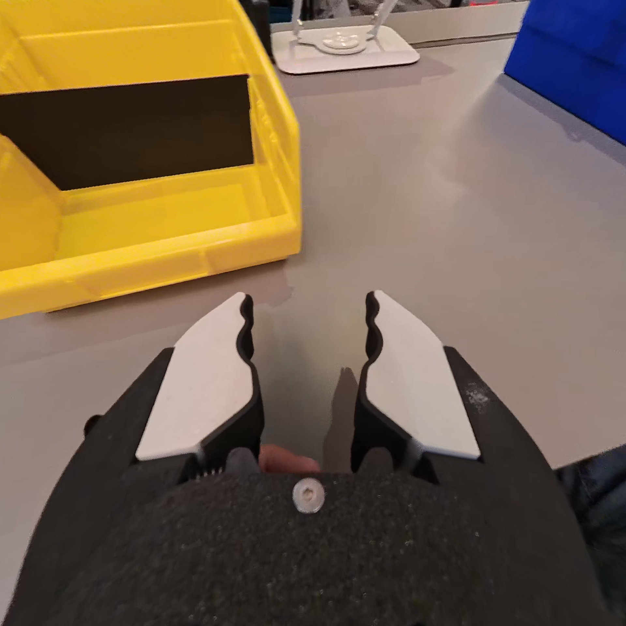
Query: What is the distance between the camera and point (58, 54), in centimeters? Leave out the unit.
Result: 26.3
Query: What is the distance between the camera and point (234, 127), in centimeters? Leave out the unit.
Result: 24.3
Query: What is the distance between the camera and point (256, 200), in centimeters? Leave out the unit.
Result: 25.4
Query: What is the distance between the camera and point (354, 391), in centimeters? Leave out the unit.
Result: 17.0
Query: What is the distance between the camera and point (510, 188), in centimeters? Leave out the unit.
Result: 26.7
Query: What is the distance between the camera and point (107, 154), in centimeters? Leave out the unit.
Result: 23.2
